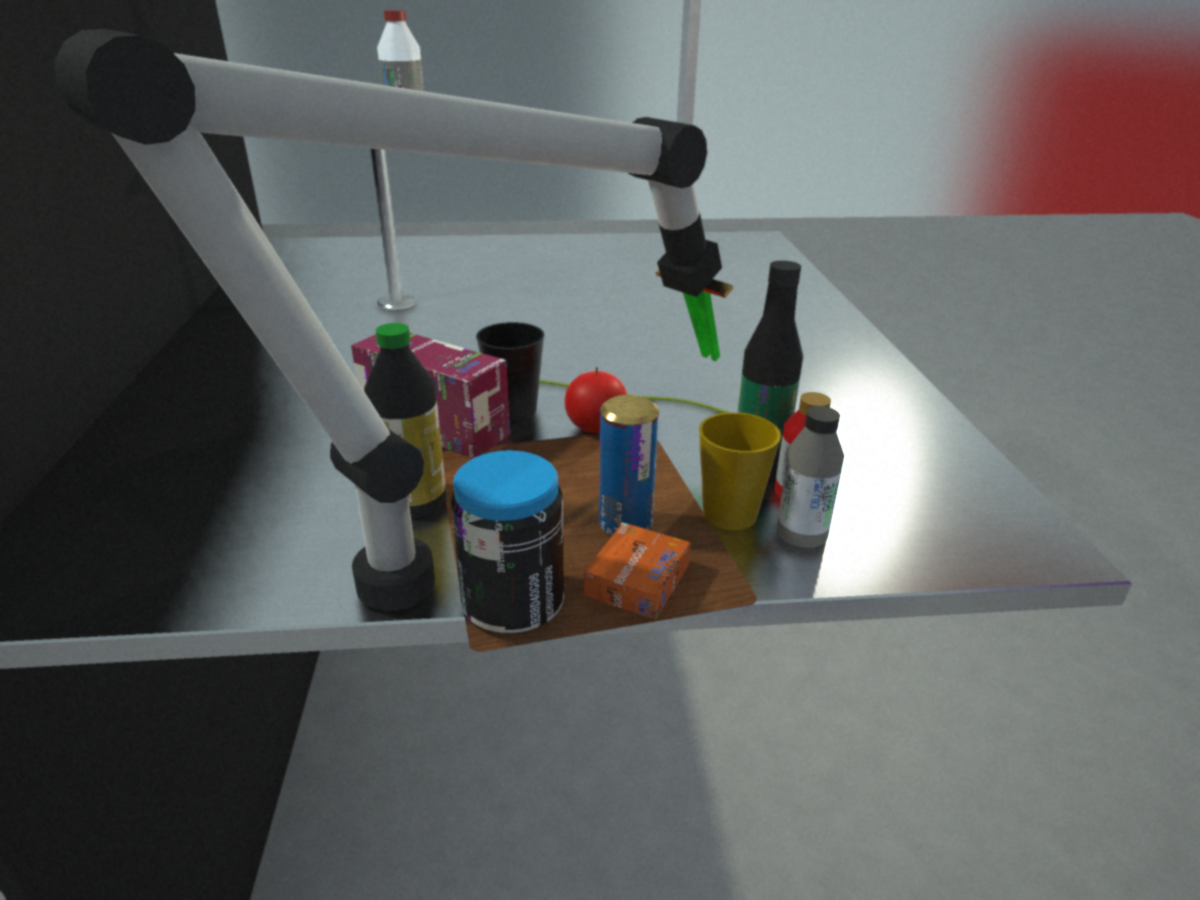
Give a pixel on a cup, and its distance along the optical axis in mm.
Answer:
[735, 470], 745 mm

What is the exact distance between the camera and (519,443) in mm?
930

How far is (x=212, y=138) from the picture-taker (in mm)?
1365

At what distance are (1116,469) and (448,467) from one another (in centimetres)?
259.8

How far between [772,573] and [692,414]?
0.307m

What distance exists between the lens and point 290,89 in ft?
1.545

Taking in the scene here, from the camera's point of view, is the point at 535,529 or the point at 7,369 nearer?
the point at 535,529

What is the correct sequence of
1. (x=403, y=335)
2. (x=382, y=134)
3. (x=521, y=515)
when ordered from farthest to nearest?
(x=403, y=335) > (x=521, y=515) > (x=382, y=134)

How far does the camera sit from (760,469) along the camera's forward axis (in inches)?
29.51

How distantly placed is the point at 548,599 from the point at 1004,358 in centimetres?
332.3

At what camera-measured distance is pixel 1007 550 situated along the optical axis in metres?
0.770

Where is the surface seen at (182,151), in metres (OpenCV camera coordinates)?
(-0.232, -0.166, 0.445)

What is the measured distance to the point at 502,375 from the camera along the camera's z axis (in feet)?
2.946

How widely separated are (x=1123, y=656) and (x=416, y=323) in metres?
1.837

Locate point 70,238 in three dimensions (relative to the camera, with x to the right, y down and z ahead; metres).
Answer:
(-0.612, -0.244, 0.925)

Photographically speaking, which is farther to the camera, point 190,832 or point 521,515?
point 190,832

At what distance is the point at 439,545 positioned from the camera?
766mm

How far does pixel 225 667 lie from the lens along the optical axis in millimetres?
1336
